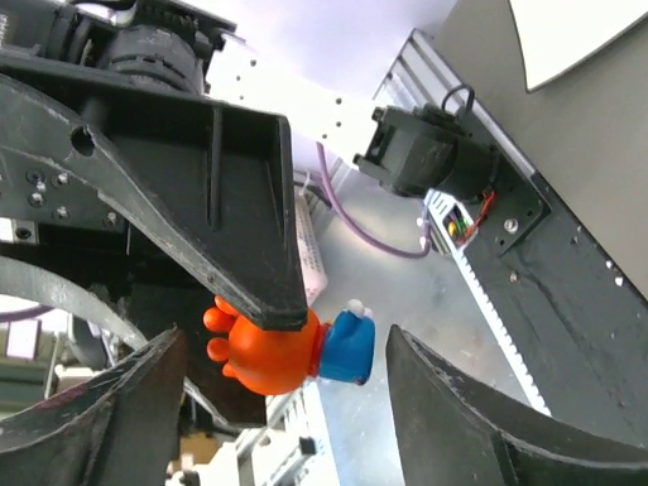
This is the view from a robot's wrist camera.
Straight-line distance, pixel 53,129 to pixel 590,213 in centimeters?
43.0
How far away does pixel 590,213 sit from the point where this was shot in centimeters?
44.0
hey which is further back, pixel 392,183 or pixel 476,422
pixel 392,183
Which of the two, pixel 109,437 or pixel 533,374, is further from the camera?
pixel 533,374
